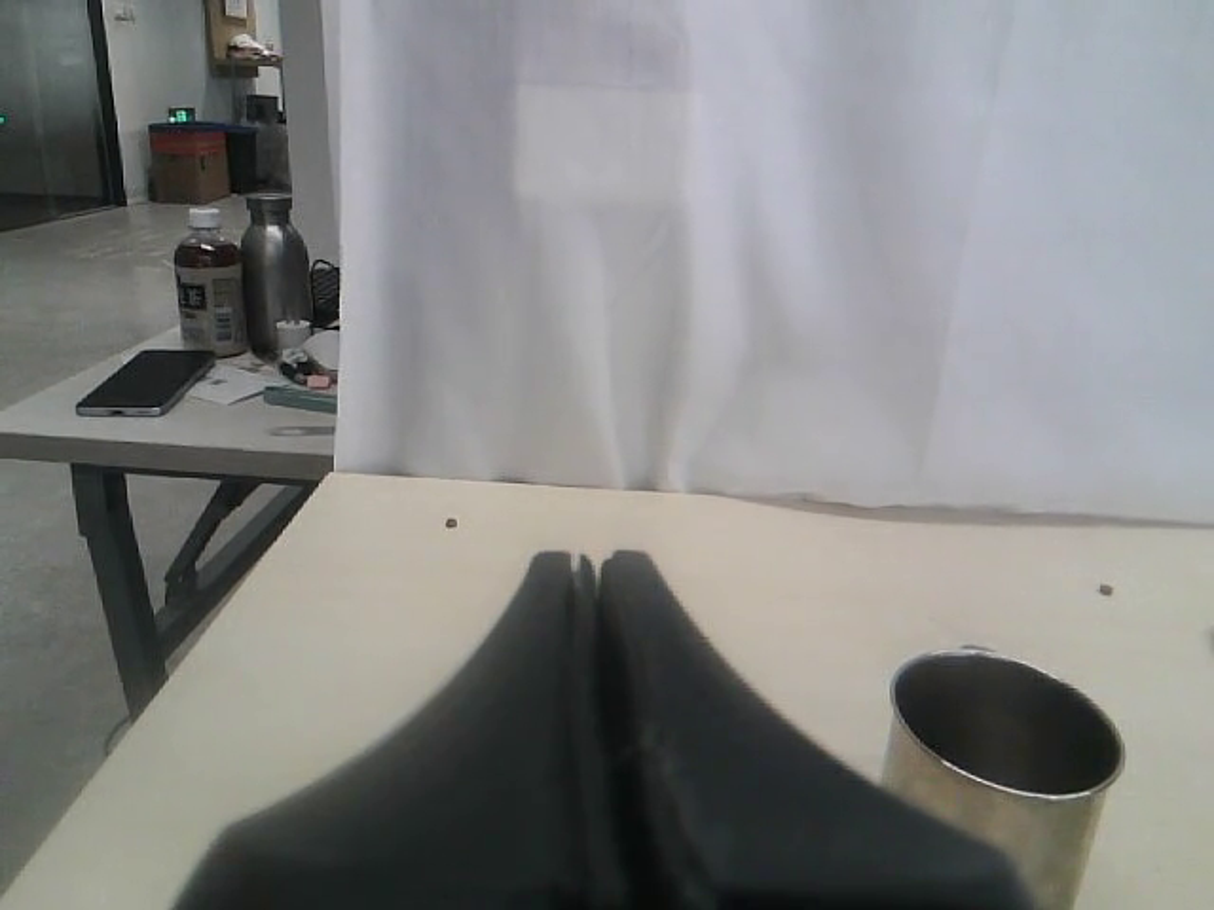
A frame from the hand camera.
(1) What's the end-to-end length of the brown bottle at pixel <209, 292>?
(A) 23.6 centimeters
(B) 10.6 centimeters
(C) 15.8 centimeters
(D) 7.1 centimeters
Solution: C
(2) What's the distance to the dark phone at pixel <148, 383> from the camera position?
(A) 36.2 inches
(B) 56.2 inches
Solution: A
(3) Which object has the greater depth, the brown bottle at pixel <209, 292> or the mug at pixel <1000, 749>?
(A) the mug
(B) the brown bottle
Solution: B
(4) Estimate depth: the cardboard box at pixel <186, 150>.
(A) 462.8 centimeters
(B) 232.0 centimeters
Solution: A
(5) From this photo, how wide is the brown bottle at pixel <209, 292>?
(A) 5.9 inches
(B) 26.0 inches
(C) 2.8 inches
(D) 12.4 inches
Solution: C
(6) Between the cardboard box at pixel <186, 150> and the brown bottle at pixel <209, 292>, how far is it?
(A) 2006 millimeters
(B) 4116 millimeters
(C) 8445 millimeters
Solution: B
